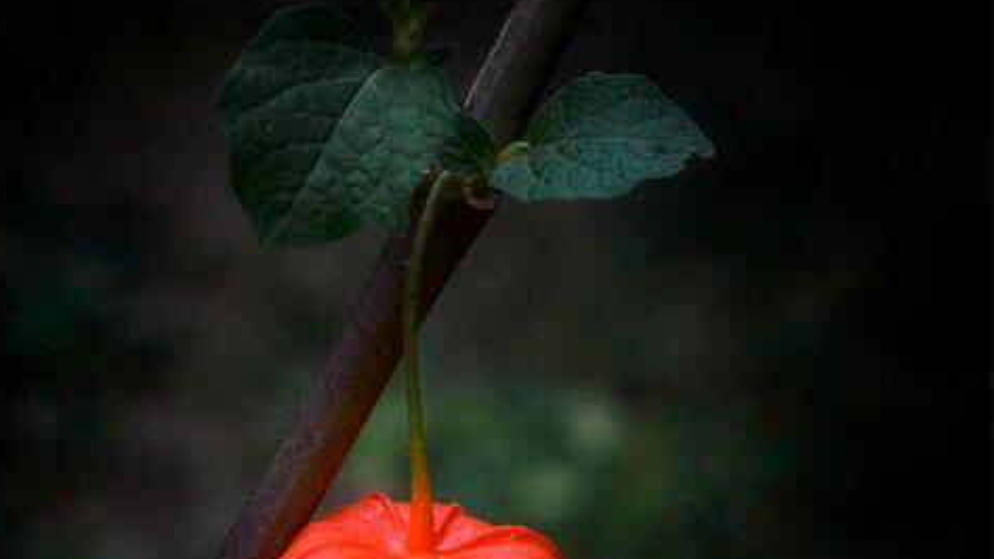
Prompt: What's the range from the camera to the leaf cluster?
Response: about 0.242 m

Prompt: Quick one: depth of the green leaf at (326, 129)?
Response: about 0.240 m

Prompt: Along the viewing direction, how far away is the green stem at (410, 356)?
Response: about 0.252 m

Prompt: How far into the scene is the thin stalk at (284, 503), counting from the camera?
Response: about 0.264 m

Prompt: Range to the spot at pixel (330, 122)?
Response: about 0.241 m

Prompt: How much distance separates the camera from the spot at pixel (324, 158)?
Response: about 0.239 m

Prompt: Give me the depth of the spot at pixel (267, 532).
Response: about 0.265 m

